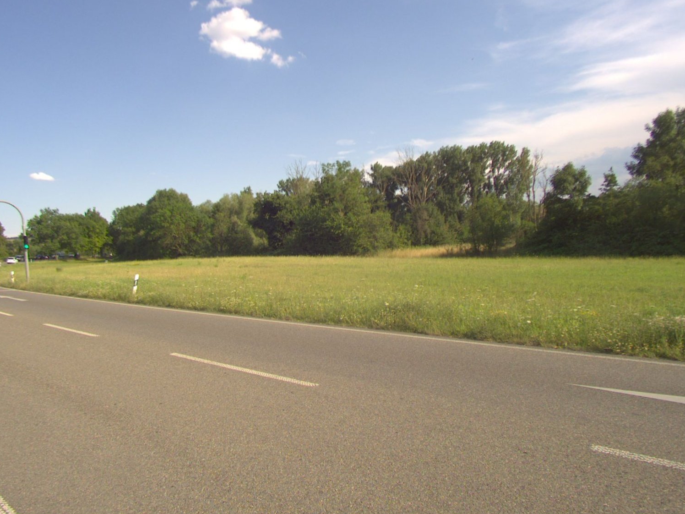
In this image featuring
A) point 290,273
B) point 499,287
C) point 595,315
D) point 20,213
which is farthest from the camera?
point 20,213

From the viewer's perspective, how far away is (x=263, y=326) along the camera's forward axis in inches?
405

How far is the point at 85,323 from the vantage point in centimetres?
1106

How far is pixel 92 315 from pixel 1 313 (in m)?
3.60

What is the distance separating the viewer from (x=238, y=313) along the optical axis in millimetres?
12561

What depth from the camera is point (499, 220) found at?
145 feet

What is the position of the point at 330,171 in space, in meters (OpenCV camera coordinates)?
(-1.72, -11.49, 63.20)

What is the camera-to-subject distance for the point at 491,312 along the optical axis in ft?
34.1

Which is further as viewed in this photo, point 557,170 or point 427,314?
point 557,170

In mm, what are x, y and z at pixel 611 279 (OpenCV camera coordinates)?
(9551, 793, 17014)

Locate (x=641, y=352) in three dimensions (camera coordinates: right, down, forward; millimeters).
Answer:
(4318, 1347, 6945)

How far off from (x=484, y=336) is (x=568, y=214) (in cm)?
3700

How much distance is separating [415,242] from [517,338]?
238ft

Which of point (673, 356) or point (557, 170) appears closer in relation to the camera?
point (673, 356)

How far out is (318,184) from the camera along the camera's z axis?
71.4 meters

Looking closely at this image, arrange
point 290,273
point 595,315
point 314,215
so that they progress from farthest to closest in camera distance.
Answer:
1. point 314,215
2. point 290,273
3. point 595,315

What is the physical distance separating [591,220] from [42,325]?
1642 inches

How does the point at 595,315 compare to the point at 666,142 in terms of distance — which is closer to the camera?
the point at 595,315

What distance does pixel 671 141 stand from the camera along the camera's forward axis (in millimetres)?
39127

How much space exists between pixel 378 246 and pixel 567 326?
161 feet

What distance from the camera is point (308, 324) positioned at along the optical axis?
10.4 metres

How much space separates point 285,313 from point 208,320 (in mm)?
1994

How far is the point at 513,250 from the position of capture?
1763 inches
